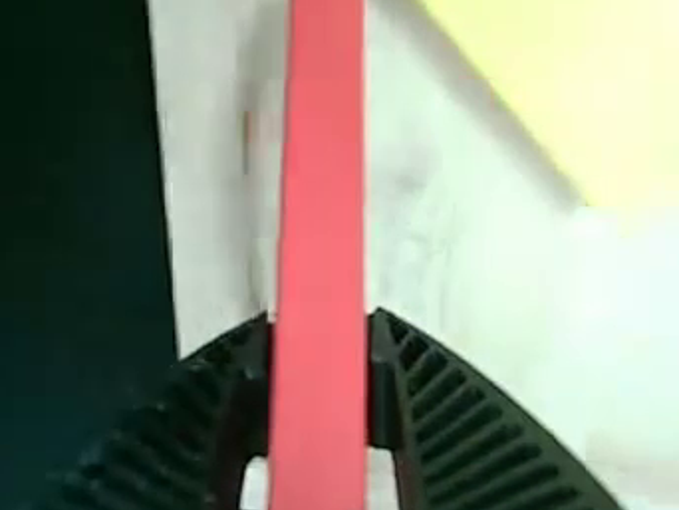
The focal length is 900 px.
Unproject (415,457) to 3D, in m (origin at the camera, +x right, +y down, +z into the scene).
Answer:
(0.008, 0.022, 0.100)

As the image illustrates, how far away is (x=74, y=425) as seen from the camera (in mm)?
160

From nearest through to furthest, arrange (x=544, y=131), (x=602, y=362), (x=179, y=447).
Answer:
(x=179, y=447)
(x=544, y=131)
(x=602, y=362)

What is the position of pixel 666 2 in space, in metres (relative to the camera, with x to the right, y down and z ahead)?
(0.041, -0.032, 0.113)

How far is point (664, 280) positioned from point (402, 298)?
4.0cm

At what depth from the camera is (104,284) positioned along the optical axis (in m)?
0.144

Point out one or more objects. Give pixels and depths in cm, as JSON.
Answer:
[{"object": "tray", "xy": [189, 58], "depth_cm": 11.9}]

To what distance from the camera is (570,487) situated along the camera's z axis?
95 millimetres

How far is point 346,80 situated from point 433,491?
0.165 ft

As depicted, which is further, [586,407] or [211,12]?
[586,407]

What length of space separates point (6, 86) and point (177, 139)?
0.026 meters

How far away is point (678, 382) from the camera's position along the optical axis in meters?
0.148

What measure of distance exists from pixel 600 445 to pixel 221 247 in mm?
74

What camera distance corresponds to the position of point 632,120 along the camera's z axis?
122 millimetres

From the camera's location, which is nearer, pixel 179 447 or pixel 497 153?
pixel 179 447

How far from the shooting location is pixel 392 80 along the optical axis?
0.402 feet

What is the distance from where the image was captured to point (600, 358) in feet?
0.477

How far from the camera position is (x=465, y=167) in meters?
0.129
